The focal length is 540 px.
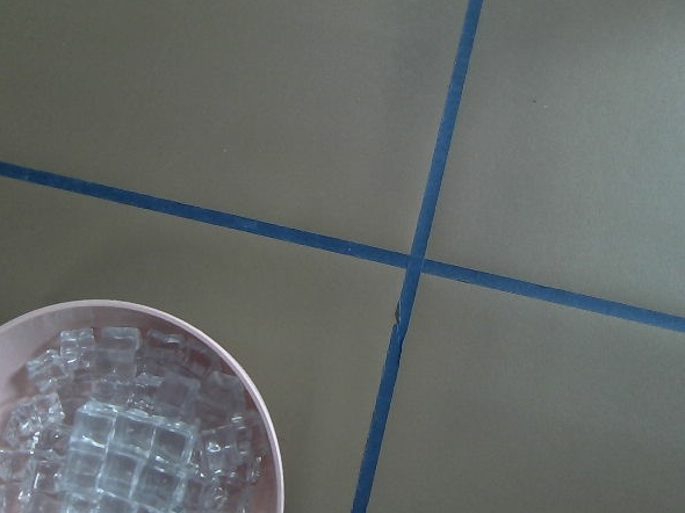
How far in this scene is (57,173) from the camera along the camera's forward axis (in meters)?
0.40

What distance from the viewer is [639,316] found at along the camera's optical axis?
37.0 centimetres

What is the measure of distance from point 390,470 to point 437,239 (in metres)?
0.16

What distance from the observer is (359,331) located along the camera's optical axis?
0.38 metres

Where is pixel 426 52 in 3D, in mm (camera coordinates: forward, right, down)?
(394, 62, -149)

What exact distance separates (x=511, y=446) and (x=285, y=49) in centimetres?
32.6

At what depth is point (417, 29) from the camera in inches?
15.59

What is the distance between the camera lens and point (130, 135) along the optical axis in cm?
39.6

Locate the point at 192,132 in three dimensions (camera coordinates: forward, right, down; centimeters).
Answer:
(39.5, -11.0, -9.0)

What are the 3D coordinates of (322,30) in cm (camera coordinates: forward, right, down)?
(39.9, -1.5, -16.7)

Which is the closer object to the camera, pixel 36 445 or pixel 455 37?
pixel 36 445

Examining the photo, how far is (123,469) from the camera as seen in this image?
1.031ft

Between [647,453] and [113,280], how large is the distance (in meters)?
0.39

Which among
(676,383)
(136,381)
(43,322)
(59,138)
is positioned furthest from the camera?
(59,138)

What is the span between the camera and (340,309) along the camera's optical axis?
0.38 metres

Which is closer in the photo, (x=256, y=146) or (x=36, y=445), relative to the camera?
(x=36, y=445)

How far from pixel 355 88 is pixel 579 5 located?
0.18m

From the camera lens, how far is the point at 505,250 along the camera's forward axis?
37.8cm

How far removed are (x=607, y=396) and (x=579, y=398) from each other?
1.9 cm

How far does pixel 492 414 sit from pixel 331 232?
169 millimetres

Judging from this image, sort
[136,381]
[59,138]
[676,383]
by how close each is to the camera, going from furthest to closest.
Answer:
[59,138], [676,383], [136,381]

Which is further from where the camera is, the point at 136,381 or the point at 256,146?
the point at 256,146

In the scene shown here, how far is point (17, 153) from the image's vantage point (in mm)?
398
